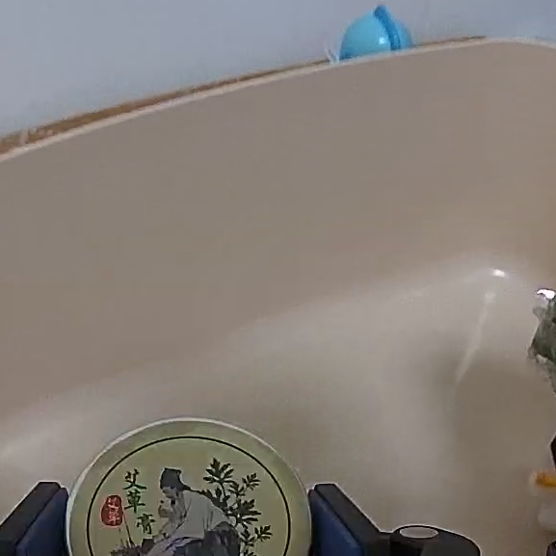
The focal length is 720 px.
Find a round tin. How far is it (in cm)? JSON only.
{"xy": [189, 524], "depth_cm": 13.6}
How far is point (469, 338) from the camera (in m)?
0.290
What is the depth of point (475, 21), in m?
0.506
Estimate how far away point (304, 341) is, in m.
0.294
